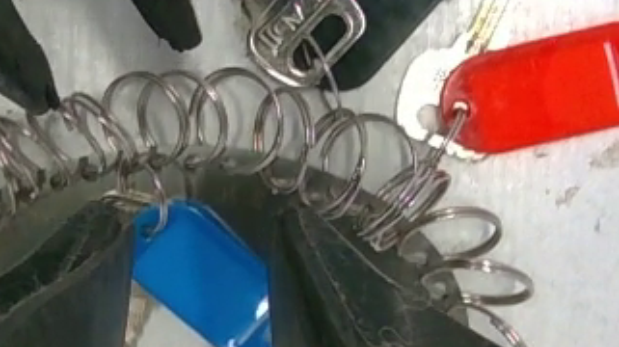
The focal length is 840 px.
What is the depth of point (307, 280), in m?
0.105
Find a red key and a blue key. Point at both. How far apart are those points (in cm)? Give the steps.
Red key: at (567, 85), depth: about 17.8 cm
Blue key: at (197, 268), depth: about 18.9 cm
Gap in the image plane: about 8.9 cm
Depth gap = 18.9 - 17.8 = 1.1 cm
Total distance = sqrt(gap in the image plane^2 + depth gap^2) = sqrt(8.9^2 + 1.1^2) = 9.0 cm
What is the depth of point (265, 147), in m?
0.193
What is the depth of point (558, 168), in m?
0.183
